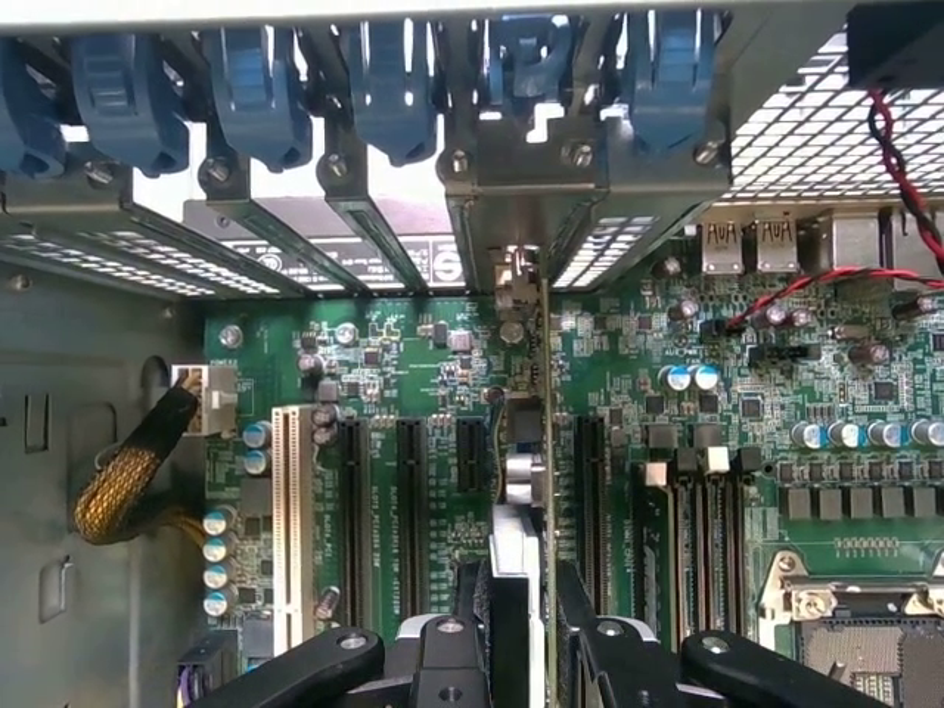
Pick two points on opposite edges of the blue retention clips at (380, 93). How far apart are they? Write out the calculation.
True span ≈ 1.2 cm
Edges: (351, 97), (431, 87)
Apparent span = sqrt((431 - 351)^2 + (97 - 87)^2) = 81 px
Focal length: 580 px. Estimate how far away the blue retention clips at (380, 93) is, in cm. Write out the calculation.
Depth = focal length * true span / apparent span = 580 * 1.2 / 81 = 8.6 cm
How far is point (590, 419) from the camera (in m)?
0.197
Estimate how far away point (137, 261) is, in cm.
14.1
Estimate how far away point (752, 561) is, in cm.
20.1
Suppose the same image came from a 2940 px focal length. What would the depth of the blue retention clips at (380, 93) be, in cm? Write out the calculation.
Depth = focal length * true span / apparent span = 2940 * 1.2 / 81 = 43.6 cm
